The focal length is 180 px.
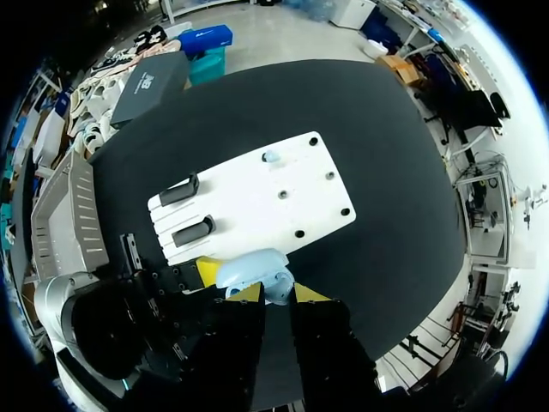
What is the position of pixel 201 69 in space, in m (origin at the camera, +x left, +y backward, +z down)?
(0.444, -0.715, -0.844)

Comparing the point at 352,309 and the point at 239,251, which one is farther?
the point at 352,309

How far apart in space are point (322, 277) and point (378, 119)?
1.100 feet

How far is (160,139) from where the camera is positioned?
24.6 centimetres

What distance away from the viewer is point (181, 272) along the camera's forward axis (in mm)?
113

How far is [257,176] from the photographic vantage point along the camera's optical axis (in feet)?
0.835

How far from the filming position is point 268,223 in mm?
253

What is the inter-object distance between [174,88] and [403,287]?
86.7 centimetres

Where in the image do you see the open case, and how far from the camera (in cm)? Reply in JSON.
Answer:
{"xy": [254, 267], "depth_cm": 10.1}

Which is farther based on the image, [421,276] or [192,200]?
[421,276]

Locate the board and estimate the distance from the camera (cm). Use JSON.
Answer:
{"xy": [283, 194], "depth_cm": 25.3}

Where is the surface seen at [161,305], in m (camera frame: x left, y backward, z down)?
(0.102, -0.120, 0.078)

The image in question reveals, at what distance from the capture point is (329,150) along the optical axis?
28.0 cm

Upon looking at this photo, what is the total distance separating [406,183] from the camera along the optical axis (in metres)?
0.300

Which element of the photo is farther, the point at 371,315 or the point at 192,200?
the point at 371,315

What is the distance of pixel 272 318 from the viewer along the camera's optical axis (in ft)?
0.837

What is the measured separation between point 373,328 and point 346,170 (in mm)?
316

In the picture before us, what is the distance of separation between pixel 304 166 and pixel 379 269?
0.225m

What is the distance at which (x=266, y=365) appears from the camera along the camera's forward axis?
24.8 cm
